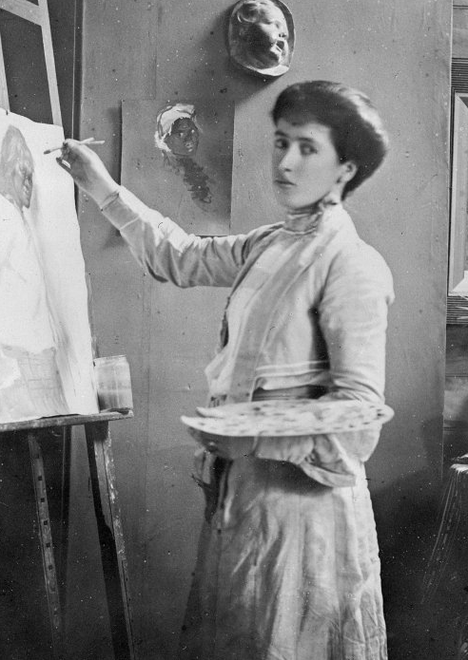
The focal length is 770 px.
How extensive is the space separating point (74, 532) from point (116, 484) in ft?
0.48

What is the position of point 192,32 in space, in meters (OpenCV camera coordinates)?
(-0.09, -0.67, 1.72)

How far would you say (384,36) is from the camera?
1756 mm

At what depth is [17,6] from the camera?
1635 mm

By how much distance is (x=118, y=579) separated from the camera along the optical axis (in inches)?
66.5

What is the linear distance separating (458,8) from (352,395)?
3.12ft

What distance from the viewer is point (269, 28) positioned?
1.71 m

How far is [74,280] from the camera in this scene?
168cm

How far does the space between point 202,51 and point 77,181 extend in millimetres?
407

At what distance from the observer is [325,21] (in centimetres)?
174

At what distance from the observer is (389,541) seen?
1818mm

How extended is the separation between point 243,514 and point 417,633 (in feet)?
1.79

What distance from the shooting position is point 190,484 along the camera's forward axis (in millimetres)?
1750

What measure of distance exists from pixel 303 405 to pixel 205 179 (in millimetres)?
549

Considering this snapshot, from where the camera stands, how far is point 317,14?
68.4 inches

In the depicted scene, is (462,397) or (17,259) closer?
(17,259)

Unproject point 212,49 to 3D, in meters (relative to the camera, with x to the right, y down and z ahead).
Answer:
(-0.05, -0.63, 1.72)

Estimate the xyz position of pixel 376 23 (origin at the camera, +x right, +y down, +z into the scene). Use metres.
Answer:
(0.33, -0.70, 1.75)

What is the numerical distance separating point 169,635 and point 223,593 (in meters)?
0.20
